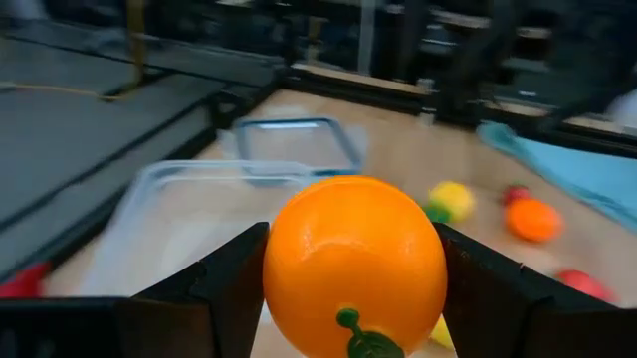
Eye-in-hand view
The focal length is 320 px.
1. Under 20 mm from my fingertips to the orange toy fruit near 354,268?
No
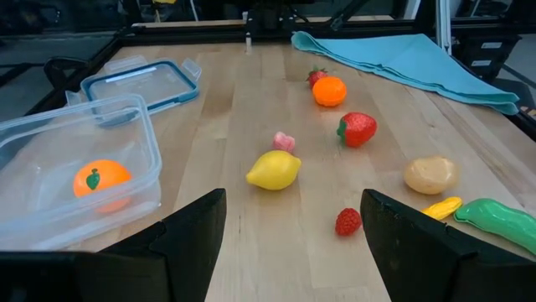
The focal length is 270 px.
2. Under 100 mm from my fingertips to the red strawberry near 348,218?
No
